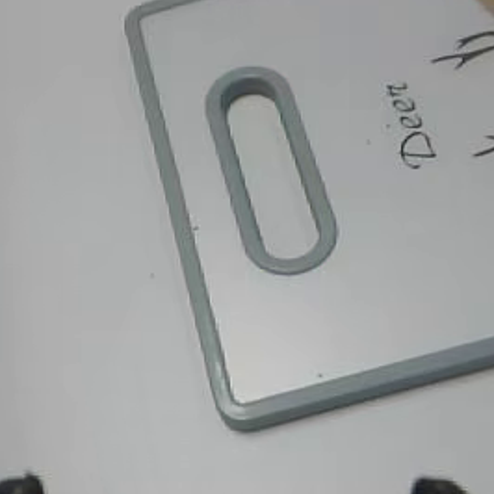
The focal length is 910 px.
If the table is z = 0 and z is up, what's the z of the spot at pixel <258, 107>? 0.0 centimetres
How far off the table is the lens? 33.8 centimetres
